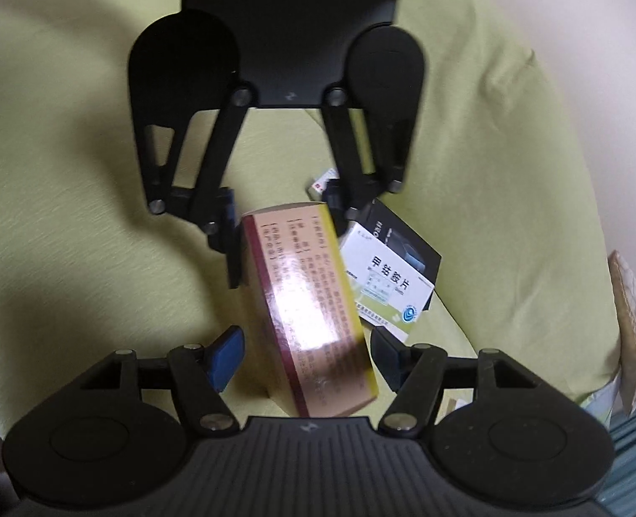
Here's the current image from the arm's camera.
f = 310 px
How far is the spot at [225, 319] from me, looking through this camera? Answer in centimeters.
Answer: 17.3 cm
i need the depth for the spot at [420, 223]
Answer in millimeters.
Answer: 571 mm
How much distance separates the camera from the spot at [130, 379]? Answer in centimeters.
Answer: 6.7 cm
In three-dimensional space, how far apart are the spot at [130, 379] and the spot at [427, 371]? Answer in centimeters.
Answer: 8.3 cm
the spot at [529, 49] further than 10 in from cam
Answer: yes
